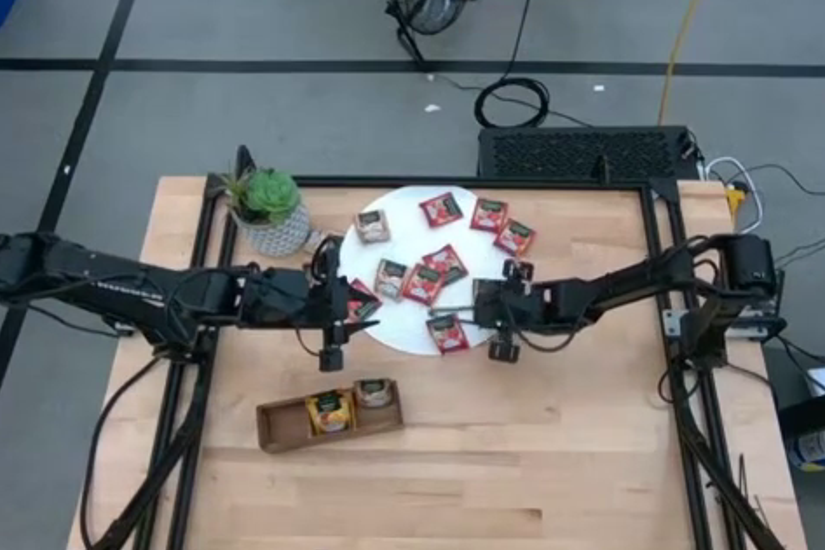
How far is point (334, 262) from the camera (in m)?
0.828
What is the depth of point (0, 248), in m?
0.711
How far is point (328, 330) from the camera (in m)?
0.828
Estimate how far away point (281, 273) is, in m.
0.717
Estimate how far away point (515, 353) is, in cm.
98.9
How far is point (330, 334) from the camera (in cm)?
82.9
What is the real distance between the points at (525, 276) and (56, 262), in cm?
70.3
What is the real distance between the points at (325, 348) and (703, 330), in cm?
57.7
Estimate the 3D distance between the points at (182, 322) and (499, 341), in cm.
53.3
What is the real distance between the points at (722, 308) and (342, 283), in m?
0.545
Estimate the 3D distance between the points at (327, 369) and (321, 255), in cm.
17.0
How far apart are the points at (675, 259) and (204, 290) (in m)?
0.612
